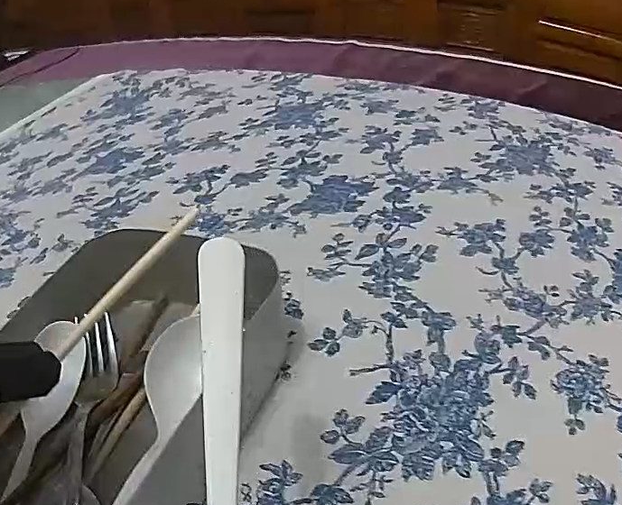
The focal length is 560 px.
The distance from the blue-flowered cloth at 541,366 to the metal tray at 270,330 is 150 millimetres.
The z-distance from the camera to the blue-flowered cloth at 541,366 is 283 millimetres.
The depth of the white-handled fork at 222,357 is 141 millimetres.
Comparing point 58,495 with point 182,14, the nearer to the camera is point 58,495.
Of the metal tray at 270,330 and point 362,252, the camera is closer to the metal tray at 270,330.
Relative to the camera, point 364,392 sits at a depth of 274 millimetres.
